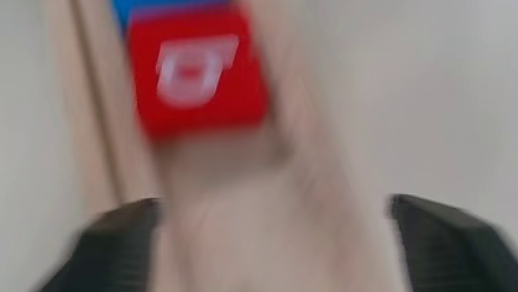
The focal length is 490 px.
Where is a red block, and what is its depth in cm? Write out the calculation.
Location: (198, 71)
Opposite edges: (134, 80), (259, 61)
Apparent size = √((259 − 134)² + (80 − 61)²) = 126 px
Real size ≈ 3.1 cm
Distance from the camera = focal length × real size / apparent size = 490 × 3.1 / 126 = 12.1 cm
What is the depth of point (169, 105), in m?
0.117
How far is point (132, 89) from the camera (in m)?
0.121
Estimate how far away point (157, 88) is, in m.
0.117
